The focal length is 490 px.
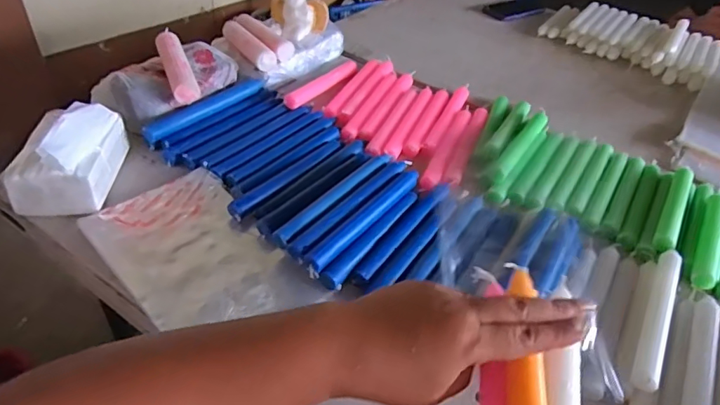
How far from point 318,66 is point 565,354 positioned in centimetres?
67.9

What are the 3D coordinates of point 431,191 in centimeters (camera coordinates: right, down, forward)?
(9.2, -1.4, 63.1)

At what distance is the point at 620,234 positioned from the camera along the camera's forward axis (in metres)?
0.605

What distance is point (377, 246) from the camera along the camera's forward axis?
541 mm

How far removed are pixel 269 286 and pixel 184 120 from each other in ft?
0.970

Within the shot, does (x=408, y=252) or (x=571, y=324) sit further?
(x=408, y=252)

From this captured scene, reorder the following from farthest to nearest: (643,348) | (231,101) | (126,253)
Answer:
(231,101), (126,253), (643,348)

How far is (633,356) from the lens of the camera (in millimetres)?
463

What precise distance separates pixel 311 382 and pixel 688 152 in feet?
2.468

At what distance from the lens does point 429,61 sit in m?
0.967

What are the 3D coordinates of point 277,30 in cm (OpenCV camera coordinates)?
(-14.4, -30.1, 86.3)

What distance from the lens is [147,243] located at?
0.526 metres

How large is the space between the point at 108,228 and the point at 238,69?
0.361 meters

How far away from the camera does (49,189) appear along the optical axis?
541 mm

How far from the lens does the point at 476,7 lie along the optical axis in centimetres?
118.9

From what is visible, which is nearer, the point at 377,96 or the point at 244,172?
the point at 244,172

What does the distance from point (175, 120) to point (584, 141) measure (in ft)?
1.991

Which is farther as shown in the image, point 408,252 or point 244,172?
point 244,172

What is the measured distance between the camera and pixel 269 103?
0.750 m

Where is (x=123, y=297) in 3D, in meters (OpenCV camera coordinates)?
(-0.232, 0.093, 0.484)

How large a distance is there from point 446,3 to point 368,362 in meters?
1.100

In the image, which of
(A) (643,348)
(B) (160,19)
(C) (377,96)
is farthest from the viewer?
(B) (160,19)

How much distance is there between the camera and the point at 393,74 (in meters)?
0.864
